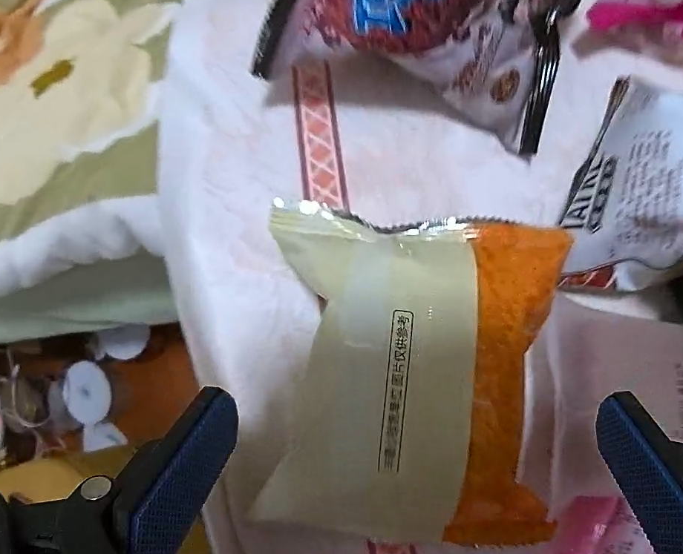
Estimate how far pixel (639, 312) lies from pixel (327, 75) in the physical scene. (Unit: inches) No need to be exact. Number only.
7
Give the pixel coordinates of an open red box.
no open red box in view
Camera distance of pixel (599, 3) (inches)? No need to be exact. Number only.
6
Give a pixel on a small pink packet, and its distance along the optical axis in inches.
(657, 10), 6 inches
